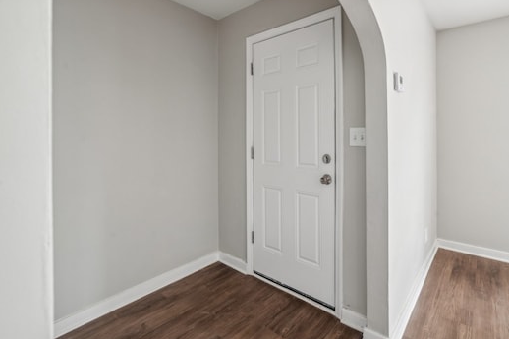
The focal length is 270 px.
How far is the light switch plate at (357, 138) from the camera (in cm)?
169.9
